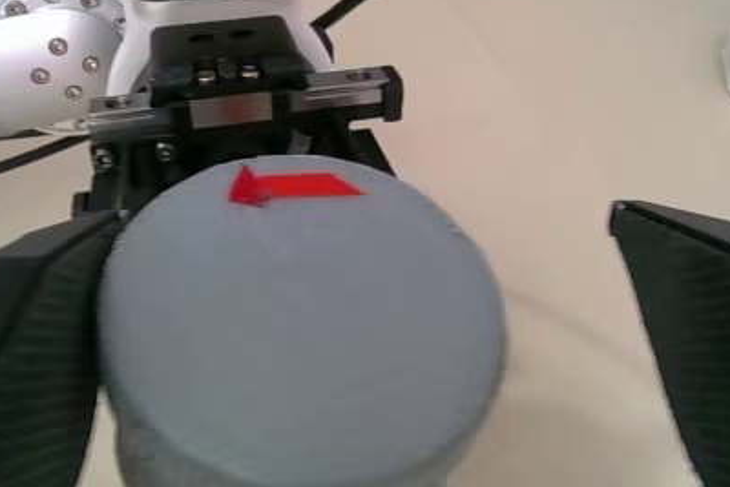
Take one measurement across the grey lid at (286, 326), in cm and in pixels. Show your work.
True span ≈ 4.7 cm
Endpoints: (101, 326), (502, 326)
Span in pixels = 502 - 101 = 401 px
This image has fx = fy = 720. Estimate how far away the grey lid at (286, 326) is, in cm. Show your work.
Distance = focal length · true span / span in pixels = 720 · 4.7 / 401 = 8.4 cm
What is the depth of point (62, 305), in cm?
7.4
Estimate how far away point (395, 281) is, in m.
0.090
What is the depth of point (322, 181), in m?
0.104
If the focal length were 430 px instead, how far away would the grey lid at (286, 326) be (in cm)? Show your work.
Distance = focal length · true span / span in pixels = 430 · 4.7 / 401 = 5.0 cm
